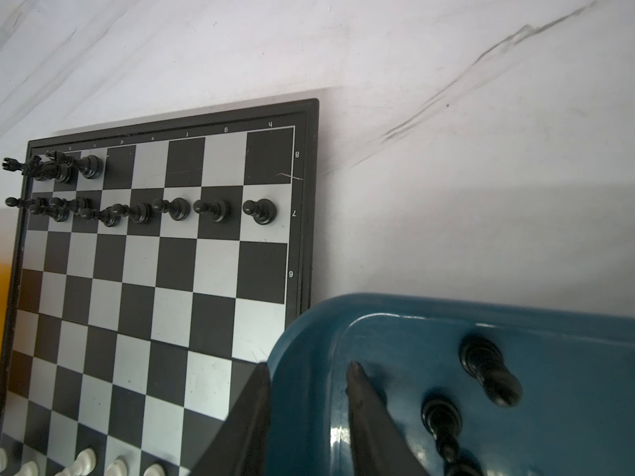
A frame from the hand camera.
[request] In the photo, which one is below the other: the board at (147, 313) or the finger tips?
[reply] The finger tips
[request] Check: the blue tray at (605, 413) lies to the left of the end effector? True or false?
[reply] False
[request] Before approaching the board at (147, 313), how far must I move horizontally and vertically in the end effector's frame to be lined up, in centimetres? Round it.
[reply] 12 centimetres to the left, then 6 centimetres down
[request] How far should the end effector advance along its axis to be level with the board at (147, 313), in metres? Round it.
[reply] 0.09 metres
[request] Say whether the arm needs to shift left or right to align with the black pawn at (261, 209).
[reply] Left
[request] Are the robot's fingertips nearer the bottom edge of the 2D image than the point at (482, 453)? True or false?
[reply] False
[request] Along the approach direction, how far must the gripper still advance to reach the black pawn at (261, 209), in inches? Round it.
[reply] 3 inches
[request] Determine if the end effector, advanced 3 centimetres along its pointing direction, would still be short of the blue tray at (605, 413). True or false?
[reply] False
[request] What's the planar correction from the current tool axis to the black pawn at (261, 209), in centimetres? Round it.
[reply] 2 centimetres to the left, then 2 centimetres up
